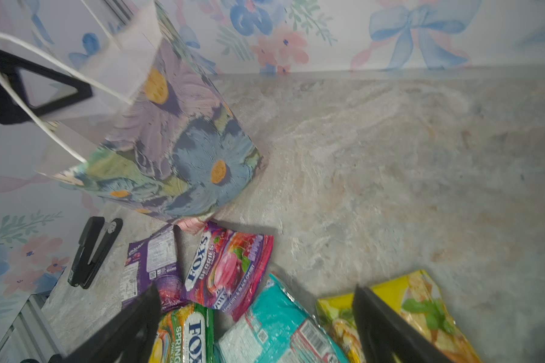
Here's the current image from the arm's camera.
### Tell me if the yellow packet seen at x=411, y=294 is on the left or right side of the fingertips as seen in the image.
right

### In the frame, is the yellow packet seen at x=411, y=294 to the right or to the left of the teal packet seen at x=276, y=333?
right

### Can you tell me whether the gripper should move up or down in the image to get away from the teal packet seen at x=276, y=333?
up

